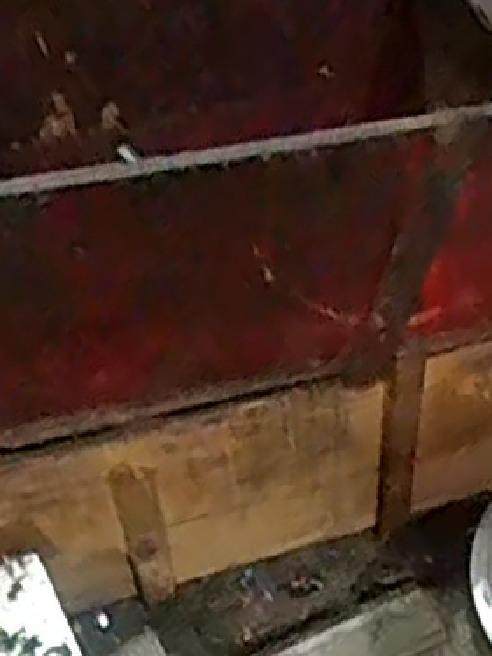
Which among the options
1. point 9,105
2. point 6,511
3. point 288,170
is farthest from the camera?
point 9,105

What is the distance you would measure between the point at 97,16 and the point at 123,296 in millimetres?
236

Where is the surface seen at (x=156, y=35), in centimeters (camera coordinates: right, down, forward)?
(-5.6, -18.6, 69.9)

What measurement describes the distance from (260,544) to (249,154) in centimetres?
30.7

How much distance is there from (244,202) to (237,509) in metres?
0.233

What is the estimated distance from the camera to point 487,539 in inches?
21.27

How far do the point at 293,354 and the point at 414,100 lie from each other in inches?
8.68

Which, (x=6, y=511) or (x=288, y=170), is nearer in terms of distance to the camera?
(x=288, y=170)

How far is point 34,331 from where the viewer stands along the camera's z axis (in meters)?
0.530

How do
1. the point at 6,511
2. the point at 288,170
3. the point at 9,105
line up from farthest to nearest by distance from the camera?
the point at 9,105 → the point at 6,511 → the point at 288,170

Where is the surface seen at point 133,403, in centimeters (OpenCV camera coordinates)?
(-6.2, 4.2, 58.2)

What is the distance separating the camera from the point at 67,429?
576 mm

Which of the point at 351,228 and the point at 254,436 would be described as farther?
the point at 254,436

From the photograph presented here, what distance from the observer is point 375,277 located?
1.858 feet

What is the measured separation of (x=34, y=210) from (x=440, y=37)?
307 mm

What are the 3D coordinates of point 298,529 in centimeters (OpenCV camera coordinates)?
(3.6, 13.9, 70.6)

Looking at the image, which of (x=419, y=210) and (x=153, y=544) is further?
(x=153, y=544)

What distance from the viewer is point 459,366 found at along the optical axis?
645mm

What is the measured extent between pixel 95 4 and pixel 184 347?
0.247m

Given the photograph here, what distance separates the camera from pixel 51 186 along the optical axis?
48.3 centimetres

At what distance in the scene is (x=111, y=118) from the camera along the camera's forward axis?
2.372ft

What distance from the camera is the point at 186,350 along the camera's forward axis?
0.569 m

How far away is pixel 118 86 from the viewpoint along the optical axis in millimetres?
713
